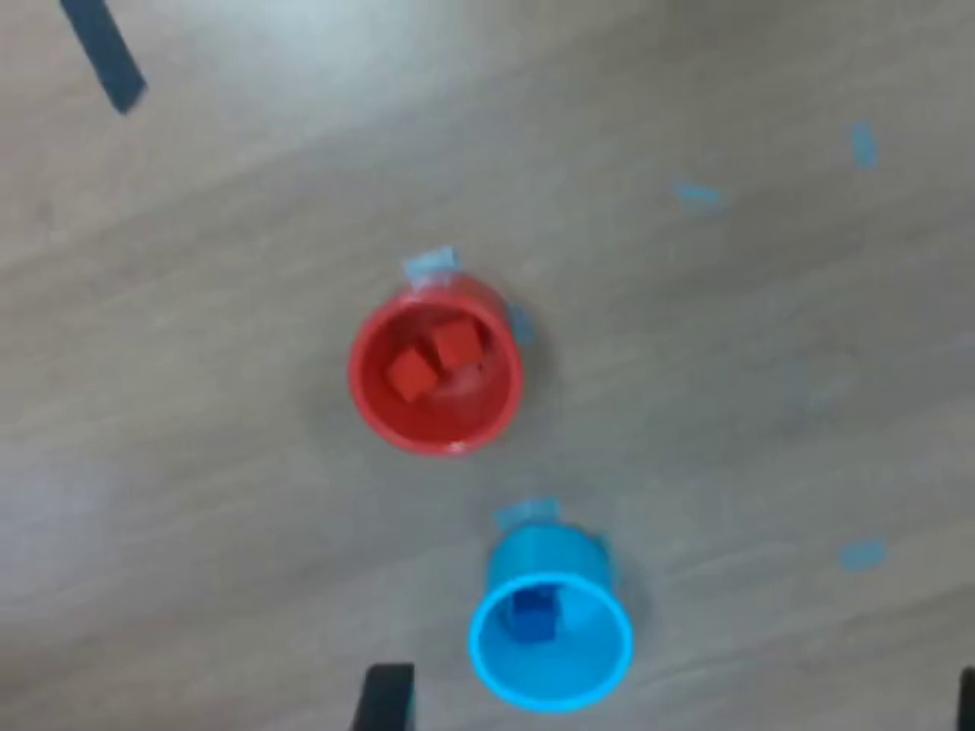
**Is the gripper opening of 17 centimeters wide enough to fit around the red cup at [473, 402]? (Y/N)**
Y

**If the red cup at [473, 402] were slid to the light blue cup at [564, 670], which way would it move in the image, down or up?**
Down

